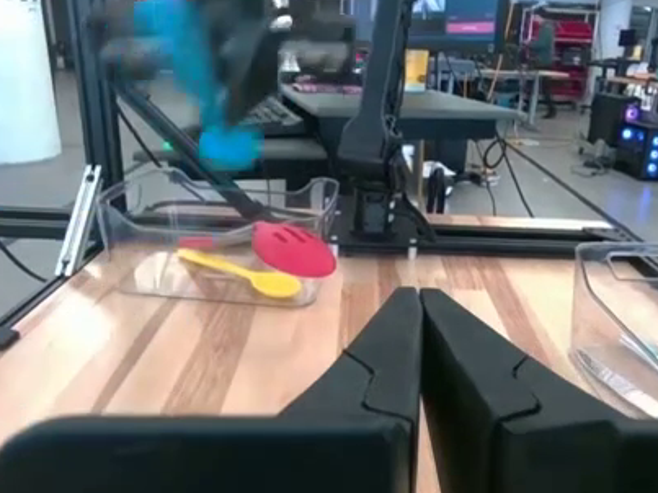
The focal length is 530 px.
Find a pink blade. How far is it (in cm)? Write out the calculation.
Position in the image: (291, 248)
Opposite edges: (253, 241), (336, 261)
Span in pixels = √((336 − 253)² + (261 − 241)²) = 85 px
Real span ≈ 7.8 cm
Distance from the camera = focal length × real span / span in pixels = 530 × 7.8 / 85 = 48.6 cm
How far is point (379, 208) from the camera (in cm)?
73.1
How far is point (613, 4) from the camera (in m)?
5.097
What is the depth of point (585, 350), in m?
0.522
